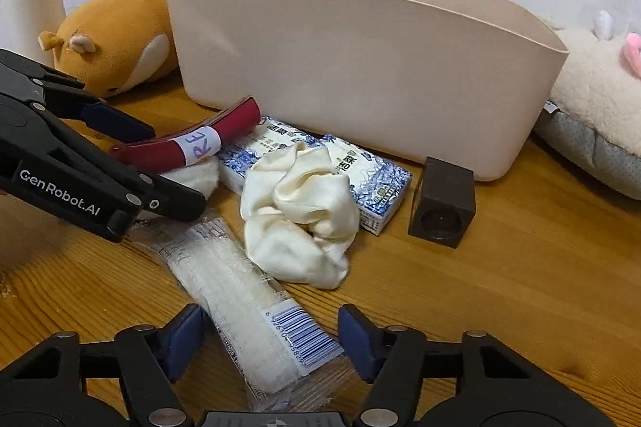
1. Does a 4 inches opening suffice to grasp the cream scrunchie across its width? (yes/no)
Yes.
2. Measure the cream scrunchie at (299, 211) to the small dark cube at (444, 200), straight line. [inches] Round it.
Between the cream scrunchie at (299, 211) and the small dark cube at (444, 200), the distance is 3 inches.
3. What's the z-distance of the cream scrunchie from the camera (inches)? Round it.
The range from the camera to the cream scrunchie is 7 inches.
